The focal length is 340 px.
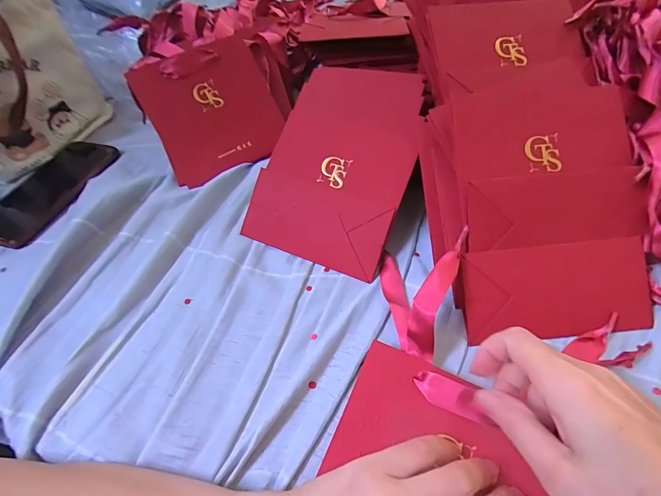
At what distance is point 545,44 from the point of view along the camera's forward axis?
1.028 feet

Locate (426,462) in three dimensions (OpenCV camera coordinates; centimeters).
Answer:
(5.1, 11.4, 18.1)

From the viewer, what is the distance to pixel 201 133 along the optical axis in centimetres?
39.3

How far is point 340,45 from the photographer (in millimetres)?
465

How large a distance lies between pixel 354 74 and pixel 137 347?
1.185 ft

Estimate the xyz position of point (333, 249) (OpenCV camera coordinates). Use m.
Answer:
(0.003, 0.001, 0.310)

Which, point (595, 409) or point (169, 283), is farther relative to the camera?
point (169, 283)

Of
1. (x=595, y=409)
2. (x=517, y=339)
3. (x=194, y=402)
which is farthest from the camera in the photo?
(x=194, y=402)

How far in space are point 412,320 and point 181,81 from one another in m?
0.356

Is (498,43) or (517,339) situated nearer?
(517,339)

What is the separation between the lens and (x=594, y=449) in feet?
0.484

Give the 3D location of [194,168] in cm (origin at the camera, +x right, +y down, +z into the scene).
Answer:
(-15.6, -9.1, 39.1)

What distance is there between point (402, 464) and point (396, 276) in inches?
5.81

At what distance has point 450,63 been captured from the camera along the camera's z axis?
298 millimetres

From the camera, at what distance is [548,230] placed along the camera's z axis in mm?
257

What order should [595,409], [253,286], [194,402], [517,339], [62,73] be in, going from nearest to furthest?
[595,409] → [517,339] → [194,402] → [253,286] → [62,73]

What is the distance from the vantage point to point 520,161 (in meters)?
0.269

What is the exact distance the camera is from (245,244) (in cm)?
33.2

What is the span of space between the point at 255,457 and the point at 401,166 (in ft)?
0.844

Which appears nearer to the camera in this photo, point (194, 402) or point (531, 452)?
point (531, 452)

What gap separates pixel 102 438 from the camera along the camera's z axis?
0.233m

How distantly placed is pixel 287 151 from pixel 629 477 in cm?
32.4

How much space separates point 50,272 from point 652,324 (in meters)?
0.499
